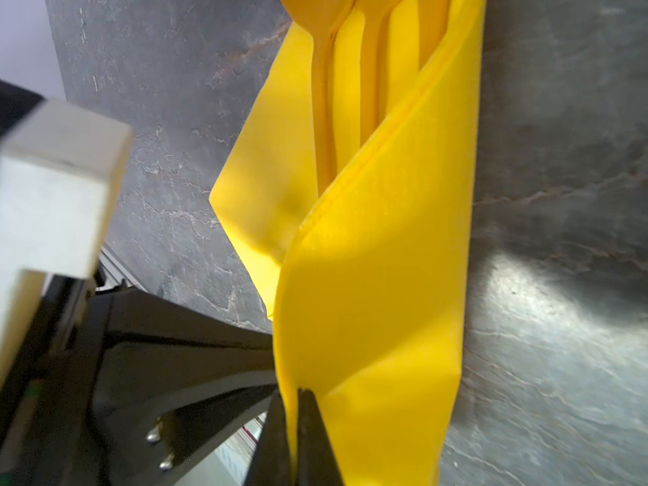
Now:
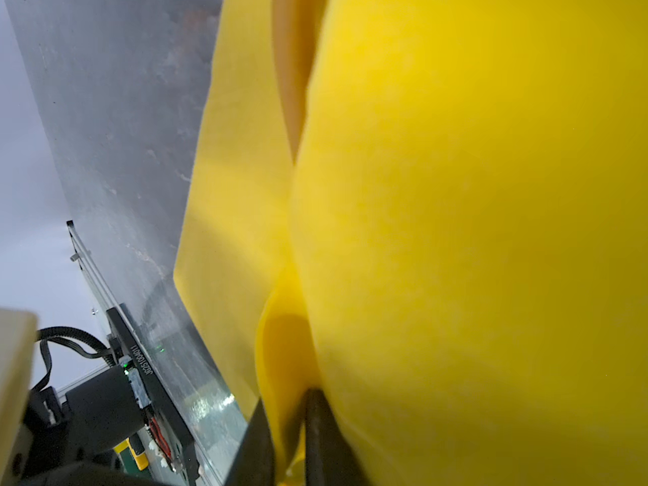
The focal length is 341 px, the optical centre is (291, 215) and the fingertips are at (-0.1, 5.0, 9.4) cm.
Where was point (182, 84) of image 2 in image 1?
[223, 87]
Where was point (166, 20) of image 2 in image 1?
[216, 56]
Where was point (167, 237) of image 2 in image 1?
[202, 186]
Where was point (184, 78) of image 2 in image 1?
[225, 84]
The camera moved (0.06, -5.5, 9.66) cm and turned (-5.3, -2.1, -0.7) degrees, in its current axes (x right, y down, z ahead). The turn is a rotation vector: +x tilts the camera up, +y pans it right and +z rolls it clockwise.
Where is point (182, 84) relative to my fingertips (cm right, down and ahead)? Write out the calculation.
Same point in image 1: (223, 87)
Lens distortion: small
Corrected for the turn = (223, 87) rotated by (5.3, 2.1, 0.7) degrees = (235, 50)
Parallax in x = 235 - 182 = 53 px
Pixels from centre = 235 - 291 = -56 px
Depth = (focal length · move right - pixels from centre · move ahead) / parallax = (341 · 0.06 - (-56) · 9.66) / 53 = (20.46 - (-540.96)) / 53 = 561.42 / 53 = 10.6 cm
Right of the camera ≈ -3.4 cm
Down from the camera ≈ -3.8 cm
From the fingertips = (right, down, depth) - fingertips = (-3.4, -3.8, 10.6) - (-0.1, 5.0, 9.4) = (-3.3, -8.8, 1.2) cm
Is that point where the fingertips would close? no
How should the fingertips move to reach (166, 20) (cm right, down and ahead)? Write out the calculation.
Same point in image 1: (216, 56)
Lens distortion: small
Corrected for the turn = (216, 56) rotated by (5.3, 2.1, 0.7) degrees = (228, 16)
Parallax in x = 228 - 166 = 62 px
Pixels from centre = 228 - 291 = -63 px
Depth = (focal length · move right - pixels from centre · move ahead) / parallax = (341 · 0.06 - (-63) · 9.66) / 62 = (20.46 - (-608.58)) / 62 = 629.04 / 62 = 10.1 cm
Right of the camera ≈ -3.8 cm
Down from the camera ≈ -5.4 cm
From the fingertips = (right, down, depth) - fingertips = (-3.8, -5.4, 10.1) - (-0.1, 5.0, 9.4) = (-3.7, -10.4, 0.7) cm
Is that point where the fingertips would close? no
